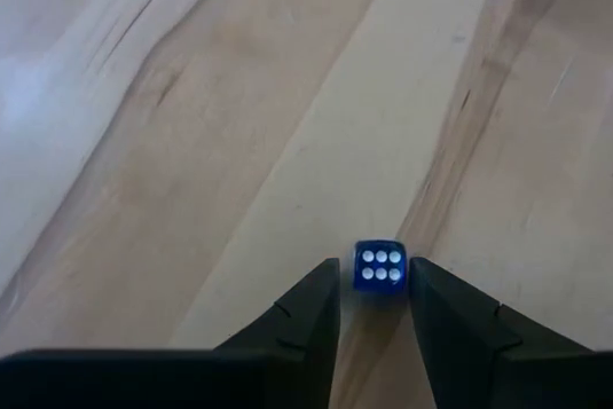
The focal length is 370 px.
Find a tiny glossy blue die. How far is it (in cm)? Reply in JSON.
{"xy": [379, 258], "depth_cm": 10.2}
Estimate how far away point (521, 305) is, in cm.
11.1
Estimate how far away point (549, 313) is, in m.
0.110
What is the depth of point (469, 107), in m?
0.123
